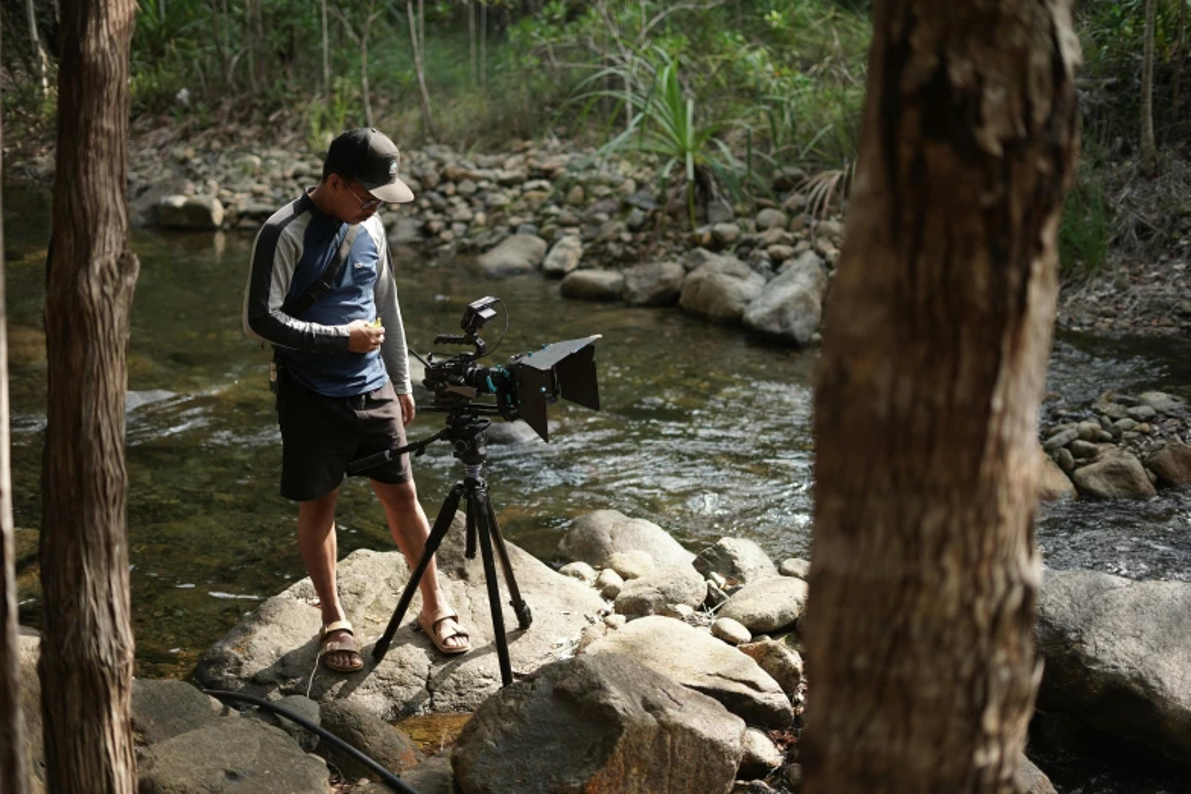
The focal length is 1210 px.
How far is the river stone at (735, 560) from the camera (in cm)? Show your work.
Endpoints: (697, 554), (778, 573)
Real span: about 29.7 cm
Span in pixels = sqrt((778 - 697)^2 + (573 - 554)^2) = 83 px
Depth = focal length * real span / span in pixels = 1210 * 29.7 / 83 = 433.0 cm
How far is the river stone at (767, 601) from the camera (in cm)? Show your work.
Endpoints: (717, 612), (806, 598)
Real span: about 28.6 cm
Span in pixels = sqrt((806 - 717)^2 + (612 - 598)^2) = 90 px
Depth = focal length * real span / span in pixels = 1210 * 28.6 / 90 = 384.5 cm
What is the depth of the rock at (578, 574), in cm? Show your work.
Endpoints: (559, 568), (595, 582)
Real span: about 13.7 cm
Span in pixels = sqrt((595 - 559)^2 + (582 - 568)^2) = 39 px
Depth = focal length * real span / span in pixels = 1210 * 13.7 / 39 = 425.1 cm
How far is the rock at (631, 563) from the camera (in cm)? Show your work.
Endpoints: (608, 567), (653, 559)
Real span: about 16.5 cm
Span in pixels = sqrt((653 - 608)^2 + (567 - 559)^2) = 46 px
Depth = focal length * real span / span in pixels = 1210 * 16.5 / 46 = 434.0 cm
